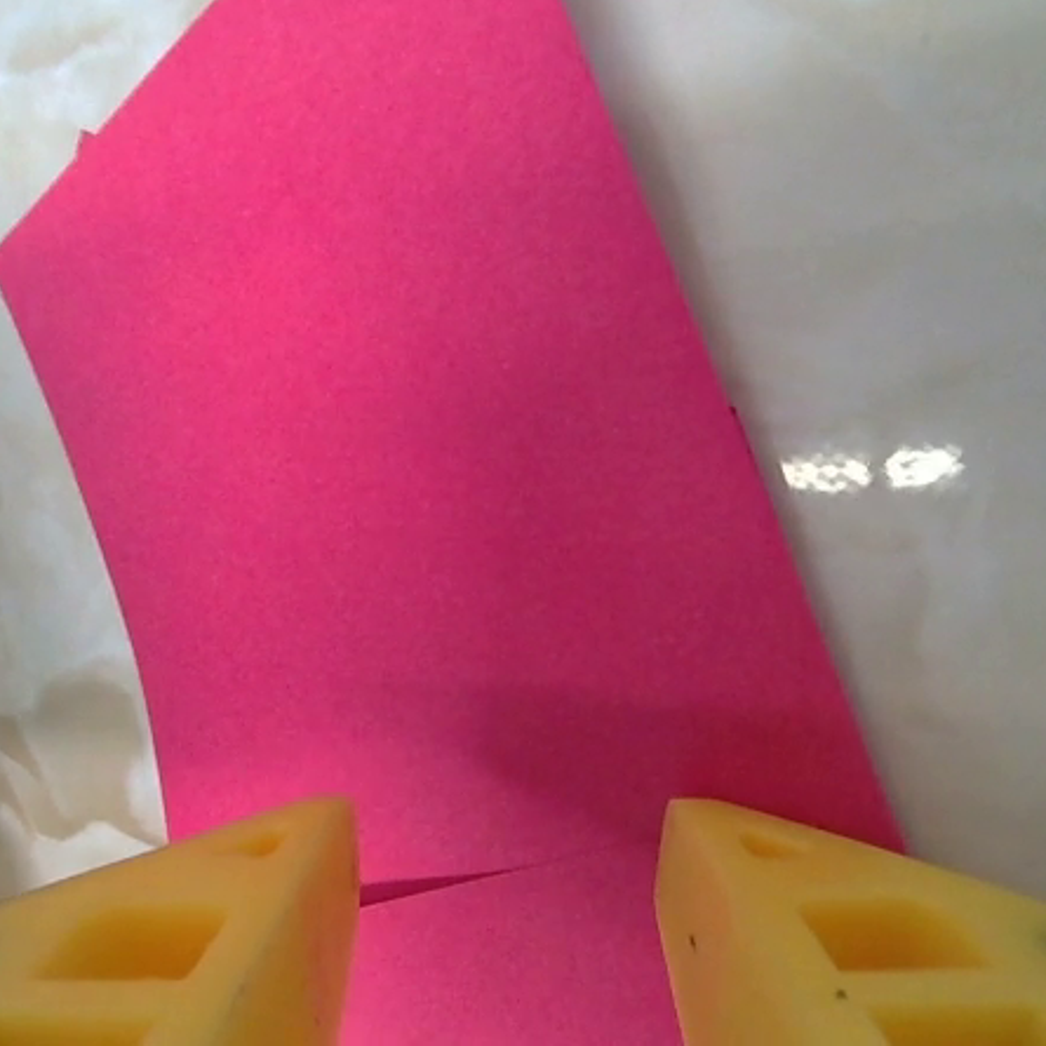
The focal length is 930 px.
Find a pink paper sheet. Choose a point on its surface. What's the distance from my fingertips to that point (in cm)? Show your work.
Where the fingertips would meet: pixel (517, 841), depth ≈ 9.3 cm
Pink paper sheet: pixel (433, 518), depth ≈ 10.2 cm
Ahead = object depth - fingertip depth = 10.2 - 9.3 = 0.9 cm
Right of the fingertips ≈ -0.9 cm
Down from the fingertips ≈ -3.2 cm
Total distance = sqrt(ahead^2 + right^2 + down^2) = sqrt(0.9^2 + (-0.9)^2 + (-3.2)^2) = 3.4 cm
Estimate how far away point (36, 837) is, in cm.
14.9
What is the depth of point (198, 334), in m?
0.12
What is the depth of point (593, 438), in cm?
9.2
